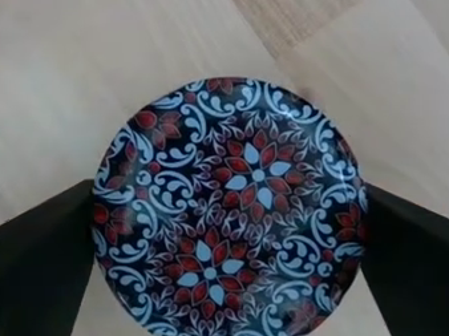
1. what depth is the dark red-and-blue patterned tin located at column 227, row 234 at
Answer in centimetres.
9.3
